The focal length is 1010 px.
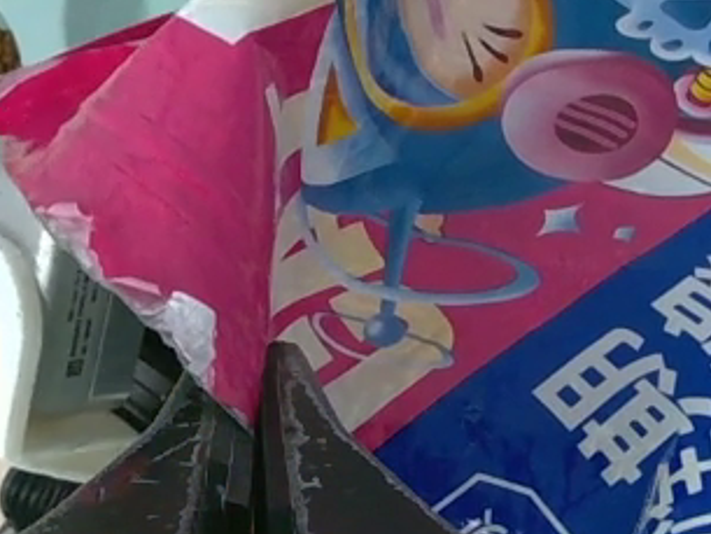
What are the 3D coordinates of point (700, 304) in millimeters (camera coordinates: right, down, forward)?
(60, 6, 180)

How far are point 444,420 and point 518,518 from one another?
18mm

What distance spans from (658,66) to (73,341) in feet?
0.401

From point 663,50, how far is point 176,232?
0.120 meters

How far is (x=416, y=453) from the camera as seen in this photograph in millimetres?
157

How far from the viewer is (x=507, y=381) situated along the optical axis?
0.550ft

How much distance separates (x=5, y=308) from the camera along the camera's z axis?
15.6cm

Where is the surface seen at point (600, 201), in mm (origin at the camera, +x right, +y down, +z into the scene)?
(44, -12, 185)

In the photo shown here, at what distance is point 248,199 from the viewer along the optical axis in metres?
0.130

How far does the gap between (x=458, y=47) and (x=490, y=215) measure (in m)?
0.032

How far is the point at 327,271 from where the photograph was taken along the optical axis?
16.4 centimetres

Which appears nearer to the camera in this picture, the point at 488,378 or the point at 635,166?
the point at 488,378

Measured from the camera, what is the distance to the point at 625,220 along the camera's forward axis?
185mm

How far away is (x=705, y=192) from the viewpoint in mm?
190

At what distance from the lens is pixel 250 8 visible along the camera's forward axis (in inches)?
5.69

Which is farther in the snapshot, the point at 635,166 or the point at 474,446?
the point at 635,166

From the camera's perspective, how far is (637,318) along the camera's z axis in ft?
0.583

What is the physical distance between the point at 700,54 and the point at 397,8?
0.067 metres

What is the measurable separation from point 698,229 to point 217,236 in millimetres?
100

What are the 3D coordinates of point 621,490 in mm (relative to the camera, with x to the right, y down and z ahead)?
(42, 35, 165)
